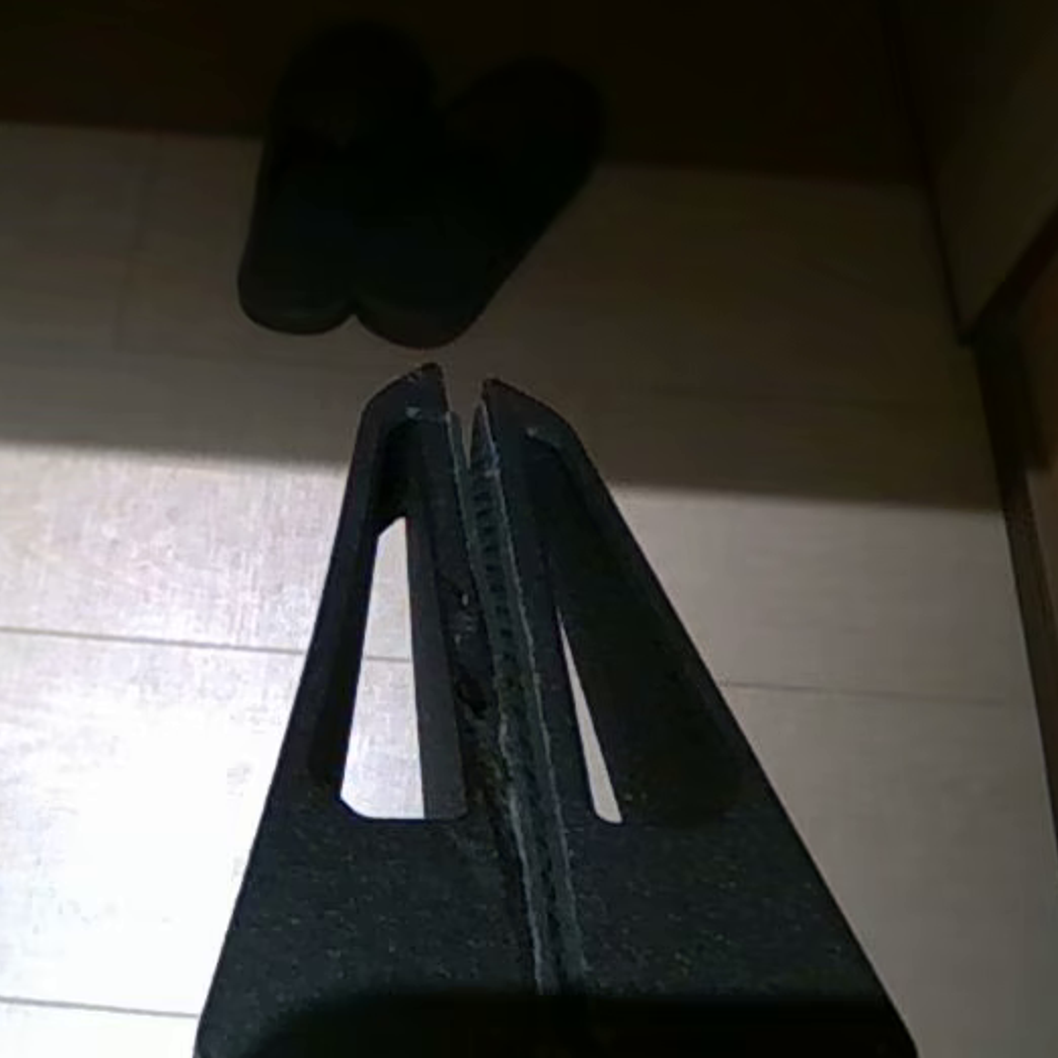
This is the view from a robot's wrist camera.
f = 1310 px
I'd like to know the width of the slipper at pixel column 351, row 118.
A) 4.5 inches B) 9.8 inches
A
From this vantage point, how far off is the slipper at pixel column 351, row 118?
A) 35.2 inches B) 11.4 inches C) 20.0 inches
A
